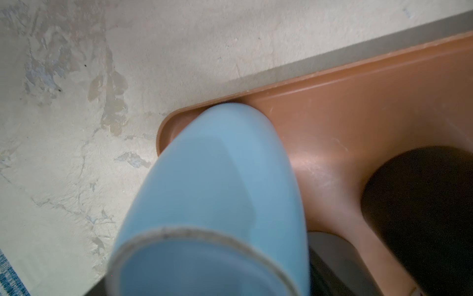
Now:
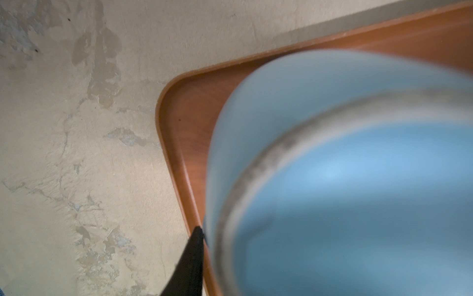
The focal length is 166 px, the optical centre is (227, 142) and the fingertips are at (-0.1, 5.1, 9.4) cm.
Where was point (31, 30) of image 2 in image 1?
[56, 74]
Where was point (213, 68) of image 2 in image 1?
[203, 105]
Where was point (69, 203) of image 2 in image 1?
[86, 217]
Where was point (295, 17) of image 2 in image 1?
[272, 58]
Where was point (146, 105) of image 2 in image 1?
[149, 133]
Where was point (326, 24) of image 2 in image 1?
[299, 63]
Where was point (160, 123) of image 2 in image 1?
[160, 150]
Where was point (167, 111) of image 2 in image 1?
[166, 139]
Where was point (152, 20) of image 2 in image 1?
[152, 64]
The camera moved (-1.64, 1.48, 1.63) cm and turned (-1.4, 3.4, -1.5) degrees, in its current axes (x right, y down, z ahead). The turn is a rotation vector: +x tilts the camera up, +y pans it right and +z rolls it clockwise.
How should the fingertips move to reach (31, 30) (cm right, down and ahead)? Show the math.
In image 1: (56, 74)
Lens distortion: small
With the camera's turn undone = (56, 74) rotated by (1.4, -3.4, 1.5) degrees = (34, 59)
Parallax in y = 59 - 30 = 29 px
Pixels from centre = 59 - 142 = -83 px
Depth = (focal length * move down - pixels from centre * move ahead) / parallax = (166 * 1.48 - (-83) * 1.63) / 29 = (245.68 - (-135.29)) / 29 = 380.97 / 29 = 13.1 cm
Right of the camera ~ -15.5 cm
Down from the camera ~ -8.4 cm
From the fingertips = (right, down, depth) - fingertips = (-15.5, -8.4, 13.1) - (-0.1, 5.1, 9.4) = (-15.4, -13.5, 3.7) cm
Between the fingers? no
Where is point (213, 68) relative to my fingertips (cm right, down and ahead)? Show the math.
In image 1: (203, 105)
Lens distortion: small, but non-square pixels can throw off triangulation
Depth ~ 11.0 cm
Right of the camera ~ -0.9 cm
Down from the camera ~ -4.6 cm
From the fingertips = (right, down, depth) - fingertips = (-0.9, -4.6, 11.0) - (-0.1, 5.1, 9.4) = (-0.8, -9.7, 1.6) cm
Between the fingers? no
